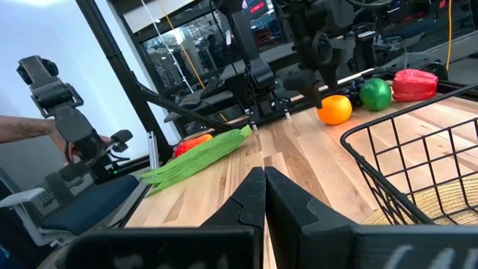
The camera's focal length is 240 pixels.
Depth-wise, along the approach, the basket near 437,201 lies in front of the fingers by 0.144m.
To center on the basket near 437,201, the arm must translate right.
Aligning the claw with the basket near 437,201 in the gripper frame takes 0.220m to the right and 0.119m down.
